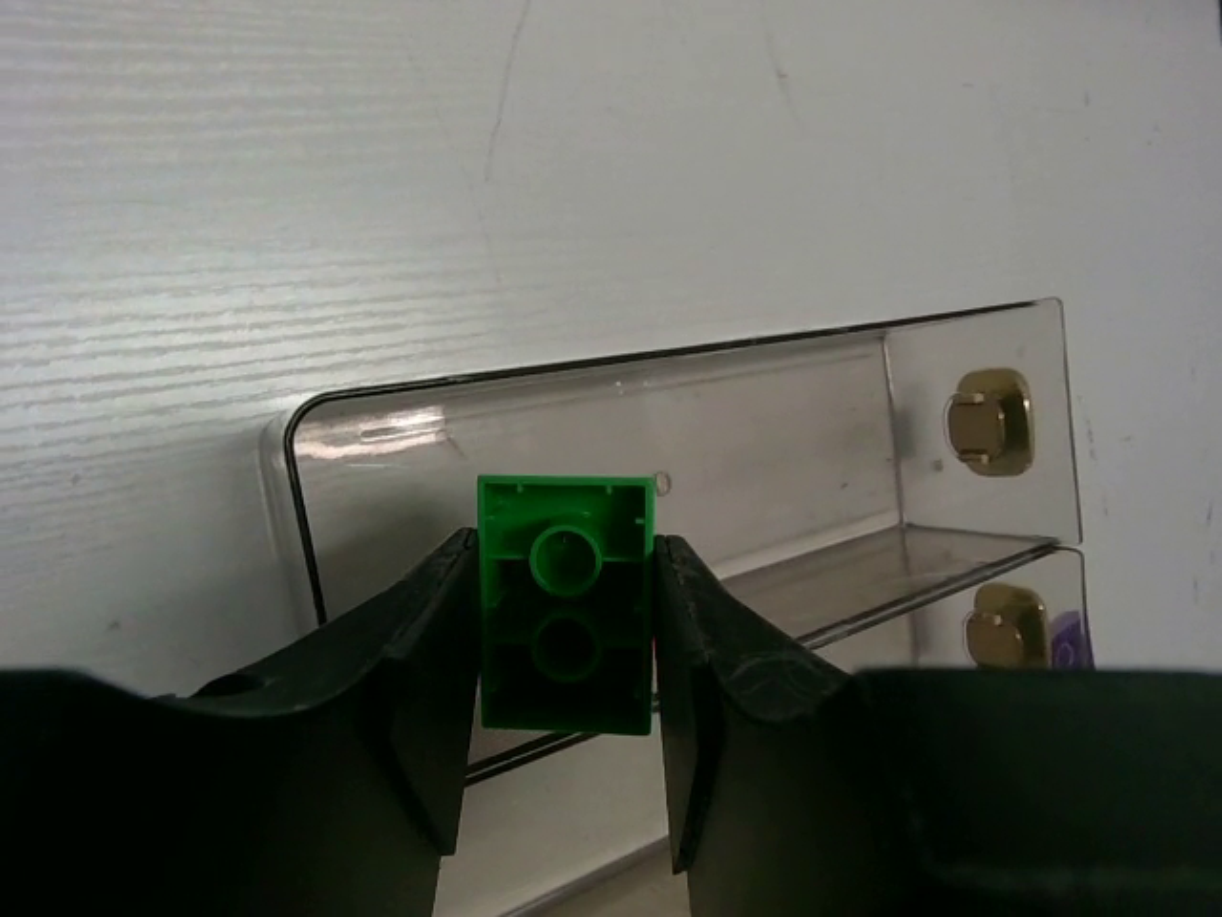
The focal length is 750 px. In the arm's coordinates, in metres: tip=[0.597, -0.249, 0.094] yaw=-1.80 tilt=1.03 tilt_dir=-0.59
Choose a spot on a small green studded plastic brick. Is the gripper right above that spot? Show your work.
Small green studded plastic brick: at (566, 543)
Spot straight below the gripper: (569, 550)
Error right in the image ≈ -0.007 m
Error up in the image ≈ 0.002 m
Image right, in the arm's axes = (cos(yaw), sin(yaw)) = (cos(-1.80), sin(-1.80)) = (-0.227, -0.974)
Image up, in the arm's axes = (-sin(yaw), cos(yaw)) = (0.974, -0.227)
Move = error right × image right + error up × image up = -0.007 × (-0.227, -0.974) + 0.002 × (0.974, -0.227) = (0.004, 0.006) m
Target = tip + move = (0.597, -0.249) + (0.004, 0.006) = (0.601, -0.243) m
Distance to move = √(0.004² + 0.006²) = 0.007 m
Lined up (within 0.02 m)? 0.007 < 0.02, so yes
